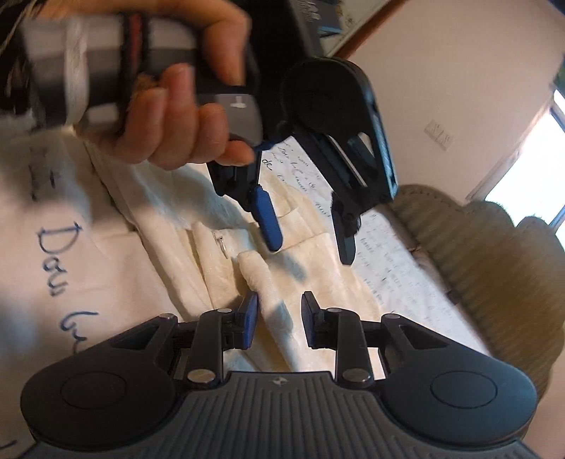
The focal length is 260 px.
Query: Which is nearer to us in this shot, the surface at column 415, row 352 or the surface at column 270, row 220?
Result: the surface at column 415, row 352
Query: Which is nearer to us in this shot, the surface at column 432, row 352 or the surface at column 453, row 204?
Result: the surface at column 432, row 352
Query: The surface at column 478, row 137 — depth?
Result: 112.0 cm
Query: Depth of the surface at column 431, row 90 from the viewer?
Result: 119.7 cm
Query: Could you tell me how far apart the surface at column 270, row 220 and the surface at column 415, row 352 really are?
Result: 14.3 cm
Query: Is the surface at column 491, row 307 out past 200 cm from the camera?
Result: nope
